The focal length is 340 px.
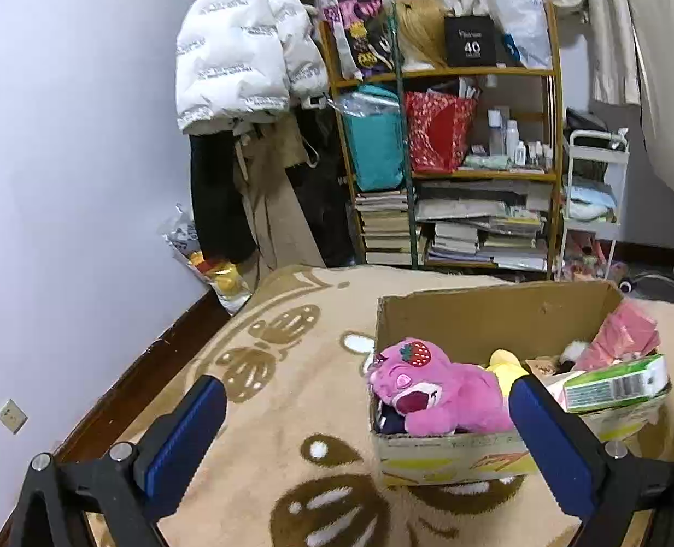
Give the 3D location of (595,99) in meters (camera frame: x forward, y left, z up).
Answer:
(0.742, -0.819, 0.581)

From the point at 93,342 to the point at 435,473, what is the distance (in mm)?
1119

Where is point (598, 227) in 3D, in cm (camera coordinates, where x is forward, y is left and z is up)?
(79.7, -79.4, 14.8)

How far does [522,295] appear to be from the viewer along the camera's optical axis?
28.5 cm

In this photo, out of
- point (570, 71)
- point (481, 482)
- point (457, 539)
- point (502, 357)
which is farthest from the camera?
point (570, 71)

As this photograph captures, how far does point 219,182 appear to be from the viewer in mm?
980

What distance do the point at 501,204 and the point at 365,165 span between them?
1.518 feet

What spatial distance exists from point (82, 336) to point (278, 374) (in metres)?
0.891

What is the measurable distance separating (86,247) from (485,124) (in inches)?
53.07

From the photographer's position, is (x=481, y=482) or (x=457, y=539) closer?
(x=457, y=539)

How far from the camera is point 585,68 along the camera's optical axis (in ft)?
2.518

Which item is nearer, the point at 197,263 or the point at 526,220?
the point at 526,220

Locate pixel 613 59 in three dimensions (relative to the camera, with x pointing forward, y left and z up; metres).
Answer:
(0.611, -0.828, 0.682)

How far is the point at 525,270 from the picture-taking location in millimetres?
1037

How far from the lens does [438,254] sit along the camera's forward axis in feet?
3.696

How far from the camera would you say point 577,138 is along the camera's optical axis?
0.709 metres

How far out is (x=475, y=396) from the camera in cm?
19.6

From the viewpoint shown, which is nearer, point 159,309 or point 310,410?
point 310,410

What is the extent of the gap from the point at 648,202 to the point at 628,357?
1255 mm

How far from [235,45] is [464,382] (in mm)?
858

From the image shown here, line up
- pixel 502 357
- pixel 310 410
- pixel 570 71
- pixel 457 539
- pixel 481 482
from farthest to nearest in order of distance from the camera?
pixel 570 71, pixel 310 410, pixel 502 357, pixel 481 482, pixel 457 539

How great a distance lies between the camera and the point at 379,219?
3.602ft

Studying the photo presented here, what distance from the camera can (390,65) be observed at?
2.877 feet
